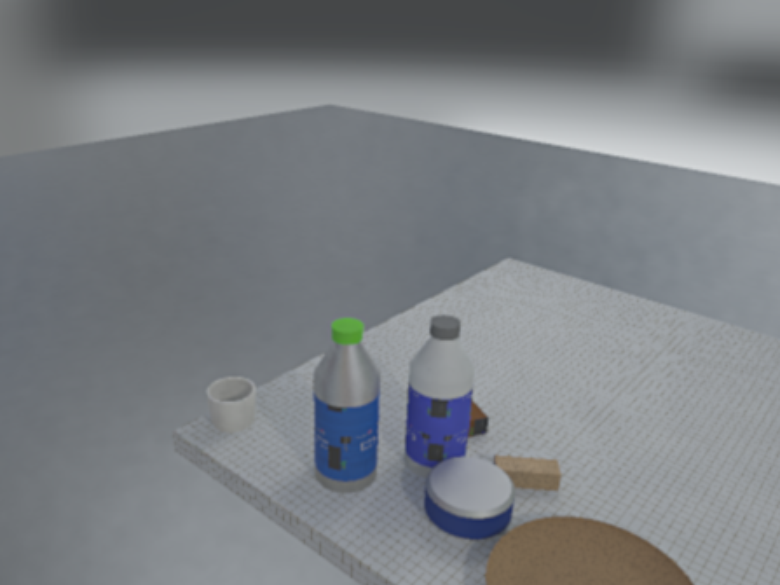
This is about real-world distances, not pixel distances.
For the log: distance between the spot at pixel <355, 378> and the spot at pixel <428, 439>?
11.1 centimeters.
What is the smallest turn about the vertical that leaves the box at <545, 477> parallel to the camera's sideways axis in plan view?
4 deg.
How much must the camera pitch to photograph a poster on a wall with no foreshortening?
25 deg.
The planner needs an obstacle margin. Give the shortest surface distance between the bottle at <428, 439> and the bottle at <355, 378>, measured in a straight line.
3.2 centimeters.
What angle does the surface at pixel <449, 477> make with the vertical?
90 deg.
